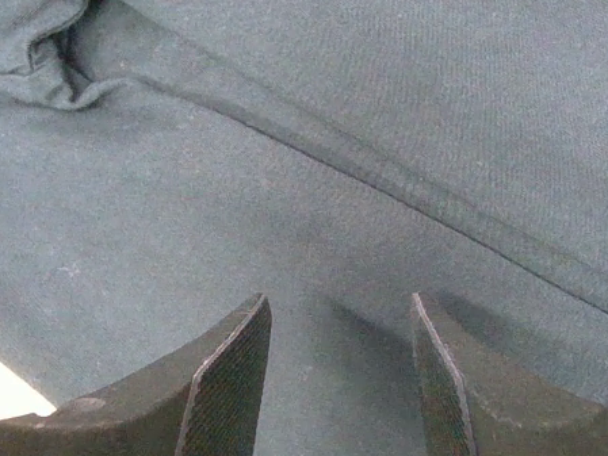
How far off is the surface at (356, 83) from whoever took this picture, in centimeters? 16.3 centimeters.
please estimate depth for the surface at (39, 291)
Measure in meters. 0.220 meters.
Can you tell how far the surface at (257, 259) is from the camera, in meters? 0.181 meters.
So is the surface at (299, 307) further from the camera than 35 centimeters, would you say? No.
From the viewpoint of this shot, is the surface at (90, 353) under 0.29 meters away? Yes.
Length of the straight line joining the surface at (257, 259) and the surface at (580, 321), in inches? 4.0 inches.
